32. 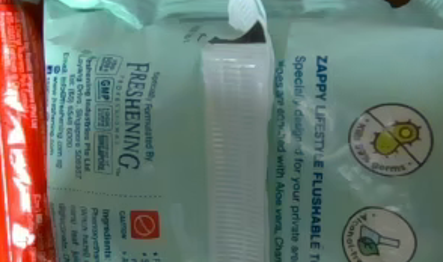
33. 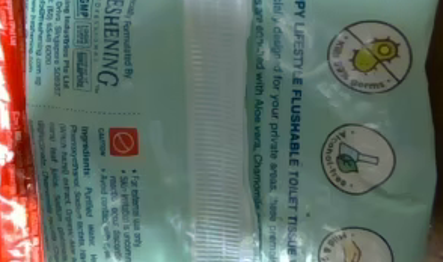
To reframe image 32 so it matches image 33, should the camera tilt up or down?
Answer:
down
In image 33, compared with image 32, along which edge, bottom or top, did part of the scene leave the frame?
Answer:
top
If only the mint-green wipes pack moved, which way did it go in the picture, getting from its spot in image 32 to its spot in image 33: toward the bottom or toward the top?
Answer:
toward the top
